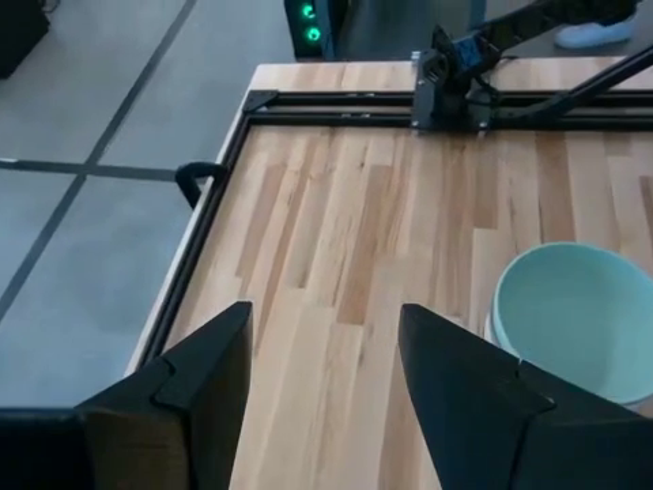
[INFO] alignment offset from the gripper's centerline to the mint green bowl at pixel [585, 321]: 28 cm right, then 16 cm down.
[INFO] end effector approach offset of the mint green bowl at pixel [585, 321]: 29 cm.
